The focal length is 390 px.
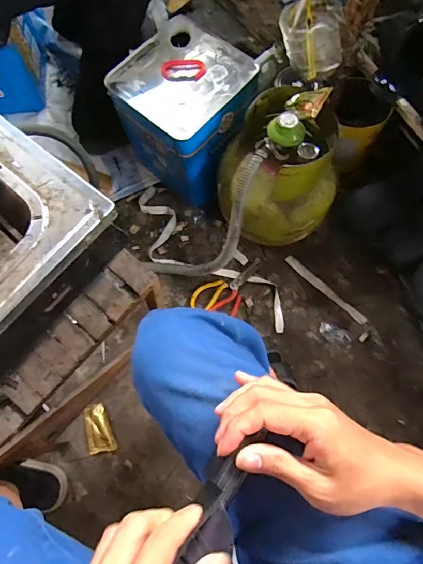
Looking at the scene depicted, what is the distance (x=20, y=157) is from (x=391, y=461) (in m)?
0.49

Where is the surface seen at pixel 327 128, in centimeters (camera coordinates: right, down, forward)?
(21.8, -28.8, 73.1)

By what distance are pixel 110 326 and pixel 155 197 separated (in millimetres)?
545

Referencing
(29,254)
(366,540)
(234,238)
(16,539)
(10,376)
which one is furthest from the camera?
(234,238)

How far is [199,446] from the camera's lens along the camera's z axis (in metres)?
0.36

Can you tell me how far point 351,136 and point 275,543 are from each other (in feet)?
2.59

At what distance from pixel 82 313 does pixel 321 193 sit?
52.5 centimetres

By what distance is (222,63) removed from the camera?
2.585ft

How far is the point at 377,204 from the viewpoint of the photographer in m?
0.88

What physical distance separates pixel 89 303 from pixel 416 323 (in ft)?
2.35

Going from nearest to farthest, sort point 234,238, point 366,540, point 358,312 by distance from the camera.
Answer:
point 366,540
point 234,238
point 358,312

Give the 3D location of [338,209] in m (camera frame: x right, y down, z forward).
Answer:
(0.300, -0.172, 0.920)

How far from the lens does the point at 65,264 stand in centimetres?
43.2

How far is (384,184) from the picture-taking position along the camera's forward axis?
2.844 ft

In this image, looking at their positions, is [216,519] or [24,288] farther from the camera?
[24,288]

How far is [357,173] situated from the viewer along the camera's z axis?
2.896 ft

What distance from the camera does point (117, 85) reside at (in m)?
0.78

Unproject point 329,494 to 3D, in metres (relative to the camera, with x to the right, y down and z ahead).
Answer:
(0.082, 0.149, 0.273)

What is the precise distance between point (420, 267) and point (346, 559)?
2.283ft

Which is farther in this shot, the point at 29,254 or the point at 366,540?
the point at 29,254

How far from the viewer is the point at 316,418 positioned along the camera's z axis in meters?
0.28

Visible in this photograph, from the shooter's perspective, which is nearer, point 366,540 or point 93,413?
point 366,540

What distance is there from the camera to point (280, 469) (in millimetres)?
285
